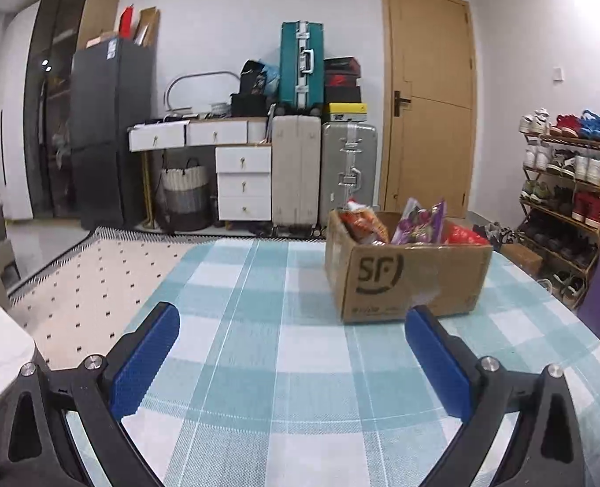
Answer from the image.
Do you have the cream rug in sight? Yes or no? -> Yes.
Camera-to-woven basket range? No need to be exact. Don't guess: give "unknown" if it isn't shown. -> 7 ft.
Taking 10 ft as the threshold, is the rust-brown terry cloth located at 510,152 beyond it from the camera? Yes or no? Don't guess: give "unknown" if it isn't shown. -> unknown
